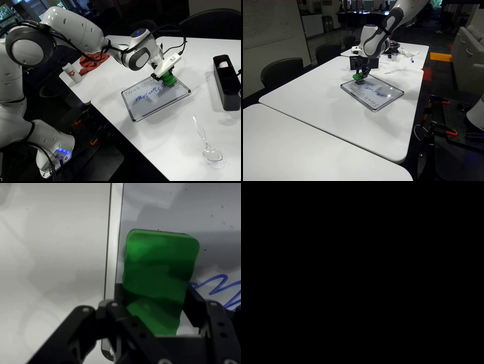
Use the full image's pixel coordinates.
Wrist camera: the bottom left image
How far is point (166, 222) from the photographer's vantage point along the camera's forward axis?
0.619 ft

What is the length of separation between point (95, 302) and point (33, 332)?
12.6 centimetres

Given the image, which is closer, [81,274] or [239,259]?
[239,259]

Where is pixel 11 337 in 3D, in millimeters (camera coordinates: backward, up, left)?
(-303, -107, 180)

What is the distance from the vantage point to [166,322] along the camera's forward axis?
16.1 centimetres

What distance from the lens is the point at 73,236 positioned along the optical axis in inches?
8.54

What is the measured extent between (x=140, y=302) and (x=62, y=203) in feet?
0.462

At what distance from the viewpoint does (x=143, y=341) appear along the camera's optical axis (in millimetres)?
83

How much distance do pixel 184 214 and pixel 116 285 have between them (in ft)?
0.324

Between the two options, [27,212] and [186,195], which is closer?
[186,195]

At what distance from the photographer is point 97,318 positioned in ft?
0.381

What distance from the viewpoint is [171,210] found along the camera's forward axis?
7.25 inches

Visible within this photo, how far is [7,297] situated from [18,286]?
0.097 ft

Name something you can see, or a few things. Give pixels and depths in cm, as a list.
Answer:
- duster (161,258): 15.2 cm

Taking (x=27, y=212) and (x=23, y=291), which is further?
(x=23, y=291)

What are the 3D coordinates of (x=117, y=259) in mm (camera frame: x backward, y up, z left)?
(-214, 16, 3)

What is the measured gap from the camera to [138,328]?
0.093 metres

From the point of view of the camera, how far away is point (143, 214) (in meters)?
0.191
